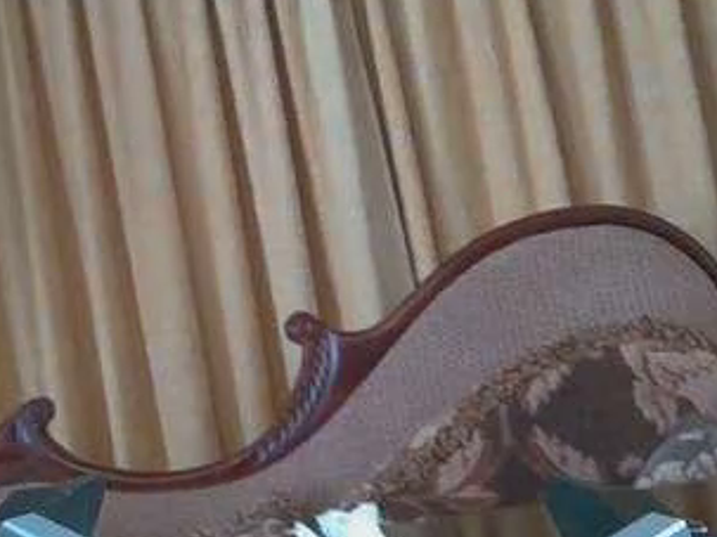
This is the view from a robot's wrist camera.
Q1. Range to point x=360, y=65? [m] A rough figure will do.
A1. 2.3

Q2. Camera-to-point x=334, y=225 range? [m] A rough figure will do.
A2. 2.3

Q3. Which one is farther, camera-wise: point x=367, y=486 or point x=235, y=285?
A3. point x=235, y=285

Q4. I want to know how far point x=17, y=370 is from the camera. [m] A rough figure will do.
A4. 2.4

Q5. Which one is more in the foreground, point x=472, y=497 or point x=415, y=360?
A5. point x=472, y=497

